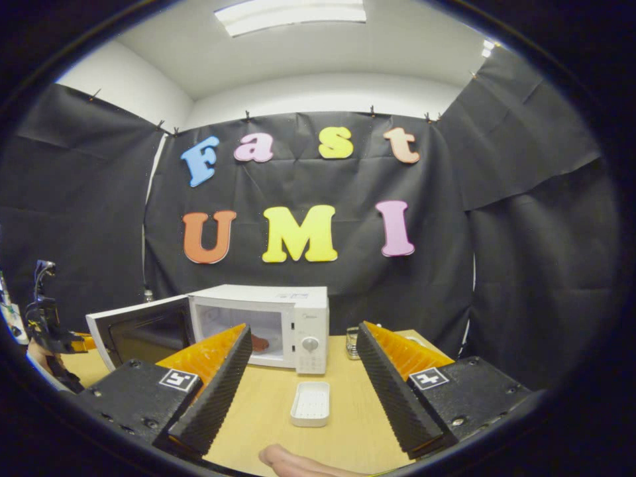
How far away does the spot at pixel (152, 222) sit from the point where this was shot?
94cm.
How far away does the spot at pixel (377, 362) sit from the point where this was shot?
10cm.
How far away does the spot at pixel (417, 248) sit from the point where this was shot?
96cm.
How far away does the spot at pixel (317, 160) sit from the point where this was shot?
108cm.
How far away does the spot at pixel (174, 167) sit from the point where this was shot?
102cm.
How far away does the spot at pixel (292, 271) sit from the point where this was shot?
100cm.
